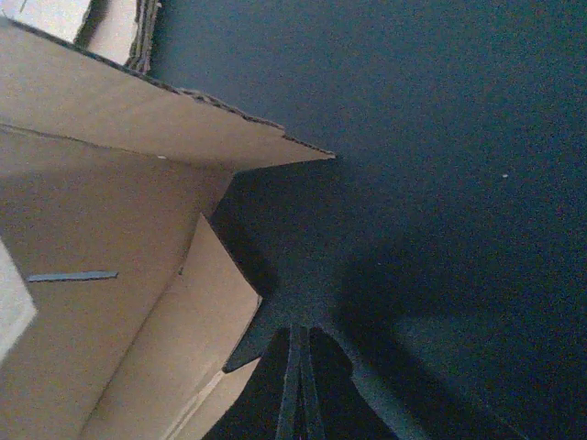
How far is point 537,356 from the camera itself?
74 millimetres

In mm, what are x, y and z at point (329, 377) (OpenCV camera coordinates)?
(7, 28, 64)

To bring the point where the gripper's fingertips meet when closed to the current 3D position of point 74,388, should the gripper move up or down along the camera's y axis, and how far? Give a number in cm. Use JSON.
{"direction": "down", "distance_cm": 4.5}

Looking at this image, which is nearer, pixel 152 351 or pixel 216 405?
pixel 216 405

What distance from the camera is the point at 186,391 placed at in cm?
15.0

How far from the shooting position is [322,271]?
0.11 metres

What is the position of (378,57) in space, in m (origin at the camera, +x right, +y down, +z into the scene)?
(0.026, -0.049, 0.107)

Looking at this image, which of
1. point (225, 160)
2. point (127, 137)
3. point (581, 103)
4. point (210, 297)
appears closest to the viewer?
point (581, 103)

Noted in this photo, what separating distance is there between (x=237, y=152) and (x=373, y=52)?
5.1 cm

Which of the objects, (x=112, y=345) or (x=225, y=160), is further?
(x=112, y=345)

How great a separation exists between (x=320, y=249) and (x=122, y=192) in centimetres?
6.7

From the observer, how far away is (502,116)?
3.26 inches

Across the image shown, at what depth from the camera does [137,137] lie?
0.10 metres

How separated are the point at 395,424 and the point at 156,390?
11.6cm

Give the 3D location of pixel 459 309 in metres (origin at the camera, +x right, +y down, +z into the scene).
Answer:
(0.040, 0.021, 0.085)

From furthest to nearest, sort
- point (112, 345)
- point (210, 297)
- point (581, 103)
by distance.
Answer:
point (112, 345) > point (210, 297) > point (581, 103)

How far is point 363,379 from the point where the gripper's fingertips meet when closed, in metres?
0.02

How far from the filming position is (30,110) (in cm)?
7.7

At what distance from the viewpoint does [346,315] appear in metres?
0.10

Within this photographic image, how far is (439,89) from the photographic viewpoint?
9.3 centimetres

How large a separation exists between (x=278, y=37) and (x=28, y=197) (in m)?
0.10

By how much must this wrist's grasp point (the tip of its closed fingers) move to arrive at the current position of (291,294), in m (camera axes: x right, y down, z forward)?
(-0.002, -0.009, 0.025)

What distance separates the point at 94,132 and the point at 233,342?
8.5 cm

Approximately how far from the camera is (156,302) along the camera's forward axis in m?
0.17

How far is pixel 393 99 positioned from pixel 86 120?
8.0 centimetres

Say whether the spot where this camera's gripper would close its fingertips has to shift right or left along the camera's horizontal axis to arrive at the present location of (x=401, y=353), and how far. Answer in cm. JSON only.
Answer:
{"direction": "right", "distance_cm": 2.6}

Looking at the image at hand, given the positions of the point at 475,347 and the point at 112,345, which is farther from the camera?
the point at 112,345
